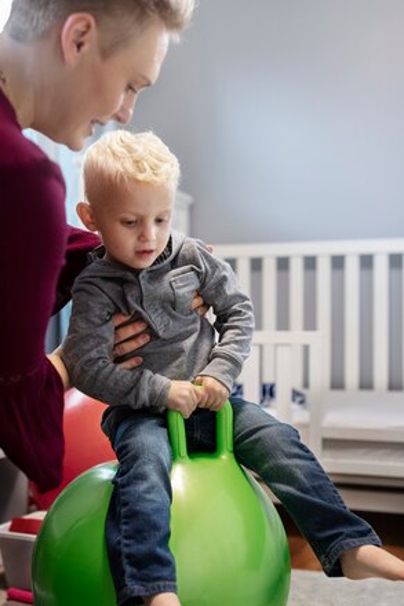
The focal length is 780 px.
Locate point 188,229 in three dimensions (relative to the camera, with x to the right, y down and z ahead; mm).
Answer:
(-57, -303, 3220)

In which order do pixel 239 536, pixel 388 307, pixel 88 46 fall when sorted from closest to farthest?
pixel 88 46, pixel 239 536, pixel 388 307

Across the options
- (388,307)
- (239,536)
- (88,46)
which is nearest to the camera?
(88,46)

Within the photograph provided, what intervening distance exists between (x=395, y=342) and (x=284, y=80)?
1103 millimetres

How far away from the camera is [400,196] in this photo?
2.92m

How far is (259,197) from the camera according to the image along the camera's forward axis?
3.11 meters

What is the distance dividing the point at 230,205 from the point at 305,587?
5.74ft

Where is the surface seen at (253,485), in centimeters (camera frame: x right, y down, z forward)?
(8, 29, 121)

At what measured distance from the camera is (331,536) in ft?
3.74

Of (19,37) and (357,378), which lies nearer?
(19,37)

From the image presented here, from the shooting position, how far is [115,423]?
1245 mm

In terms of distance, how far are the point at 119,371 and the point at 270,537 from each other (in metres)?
0.34

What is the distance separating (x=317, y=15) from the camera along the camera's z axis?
304cm

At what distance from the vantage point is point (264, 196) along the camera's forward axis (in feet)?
10.2

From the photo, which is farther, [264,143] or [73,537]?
[264,143]

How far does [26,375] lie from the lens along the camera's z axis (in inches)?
35.0

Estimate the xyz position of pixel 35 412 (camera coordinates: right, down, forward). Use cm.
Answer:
(-20, 13, 92)

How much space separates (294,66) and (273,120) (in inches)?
8.5

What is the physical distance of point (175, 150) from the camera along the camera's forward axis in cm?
327

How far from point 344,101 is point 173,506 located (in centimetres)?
225

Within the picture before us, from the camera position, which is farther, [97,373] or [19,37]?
[97,373]

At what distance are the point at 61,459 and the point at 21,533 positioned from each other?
76 cm

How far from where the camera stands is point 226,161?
3.17 m
